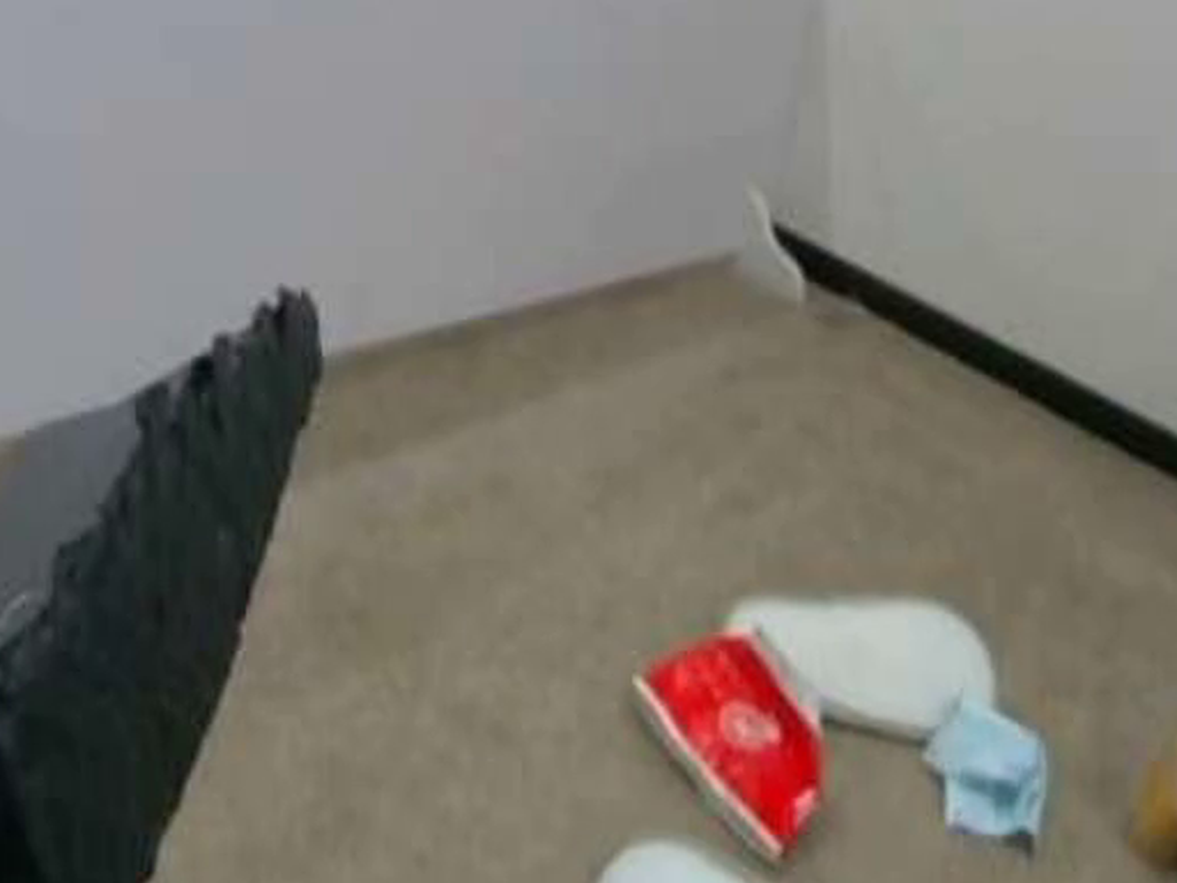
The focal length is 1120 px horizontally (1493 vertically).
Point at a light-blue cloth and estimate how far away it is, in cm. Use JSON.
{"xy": [989, 759], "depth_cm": 92.7}
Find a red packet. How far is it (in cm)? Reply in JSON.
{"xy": [729, 713], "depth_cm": 87.6}
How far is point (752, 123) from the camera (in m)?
1.818
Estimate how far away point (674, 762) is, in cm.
87.5
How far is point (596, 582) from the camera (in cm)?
104.6
